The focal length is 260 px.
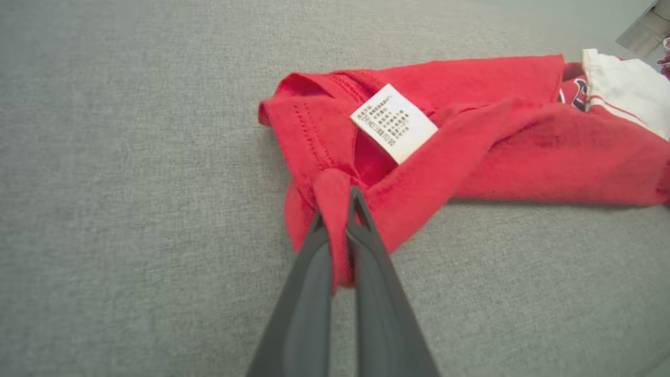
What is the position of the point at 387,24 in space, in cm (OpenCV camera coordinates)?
(5.2, -15.5, 25.1)

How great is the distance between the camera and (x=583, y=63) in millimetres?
214

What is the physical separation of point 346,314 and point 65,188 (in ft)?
0.465

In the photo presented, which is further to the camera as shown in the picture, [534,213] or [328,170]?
[534,213]

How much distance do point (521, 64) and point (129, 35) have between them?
0.302 metres

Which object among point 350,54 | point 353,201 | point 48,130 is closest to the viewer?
point 353,201

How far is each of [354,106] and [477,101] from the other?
0.379 feet

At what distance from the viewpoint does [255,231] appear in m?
0.122

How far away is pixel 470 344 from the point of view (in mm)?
122

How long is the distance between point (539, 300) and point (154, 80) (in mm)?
260

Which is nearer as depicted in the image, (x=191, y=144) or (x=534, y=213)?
(x=191, y=144)

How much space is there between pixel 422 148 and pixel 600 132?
14.9cm

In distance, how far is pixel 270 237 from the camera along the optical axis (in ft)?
0.400

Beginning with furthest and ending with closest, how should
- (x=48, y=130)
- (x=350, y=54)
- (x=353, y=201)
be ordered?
(x=350, y=54)
(x=48, y=130)
(x=353, y=201)

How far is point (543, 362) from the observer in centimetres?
12.8

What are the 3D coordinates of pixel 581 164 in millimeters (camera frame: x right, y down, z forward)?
(161, -11, 162)

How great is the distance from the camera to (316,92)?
0.476 ft

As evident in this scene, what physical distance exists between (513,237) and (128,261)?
7.81 inches

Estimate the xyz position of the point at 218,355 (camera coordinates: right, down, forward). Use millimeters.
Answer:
(-45, 68, 98)

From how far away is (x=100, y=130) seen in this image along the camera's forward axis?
13.2cm

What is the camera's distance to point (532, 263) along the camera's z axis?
146mm

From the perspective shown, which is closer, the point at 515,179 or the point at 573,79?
the point at 515,179

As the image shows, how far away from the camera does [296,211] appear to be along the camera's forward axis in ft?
0.352
